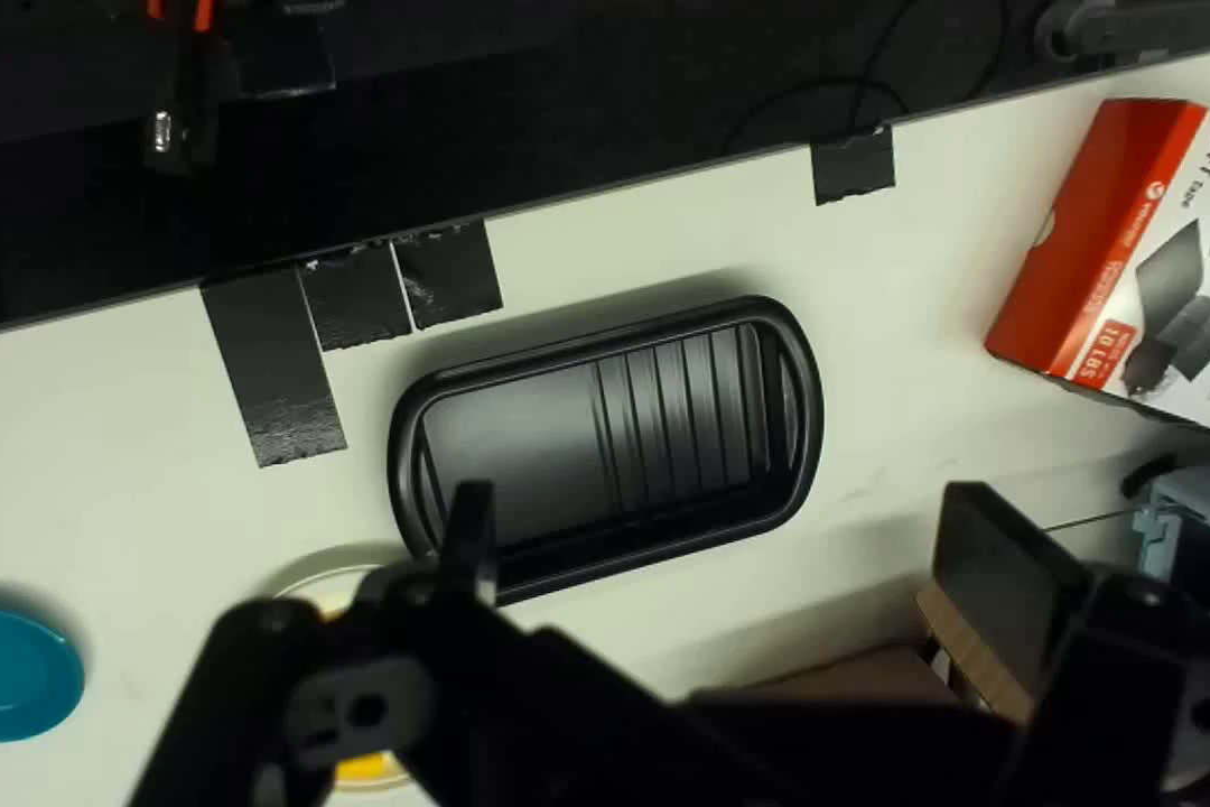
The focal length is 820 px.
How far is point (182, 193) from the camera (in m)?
1.000
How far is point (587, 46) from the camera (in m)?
1.033
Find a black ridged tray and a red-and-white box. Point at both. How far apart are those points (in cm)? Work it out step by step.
Black ridged tray: pixel (606, 438), depth ≈ 49.1 cm
Red-and-white box: pixel (1120, 268), depth ≈ 45.9 cm
Offset in the image plane ≈ 30.1 cm
Depth offset = 49.1 − 45.9 = 3.2 cm
Distance = √(offset in the image plane² + depth offset²) = √(30.1² + 3.2²) = 30.3 cm
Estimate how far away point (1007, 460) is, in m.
0.567
